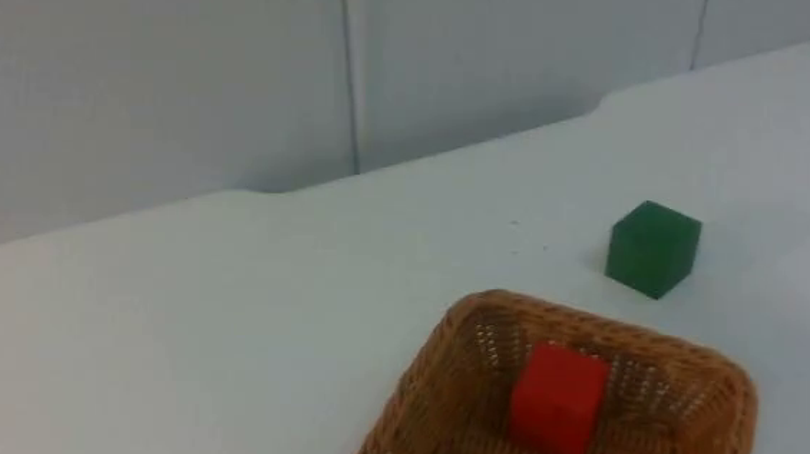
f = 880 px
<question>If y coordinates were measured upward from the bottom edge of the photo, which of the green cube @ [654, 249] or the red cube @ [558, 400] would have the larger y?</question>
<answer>The green cube</answer>
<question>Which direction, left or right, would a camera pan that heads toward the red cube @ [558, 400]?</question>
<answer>Right</answer>
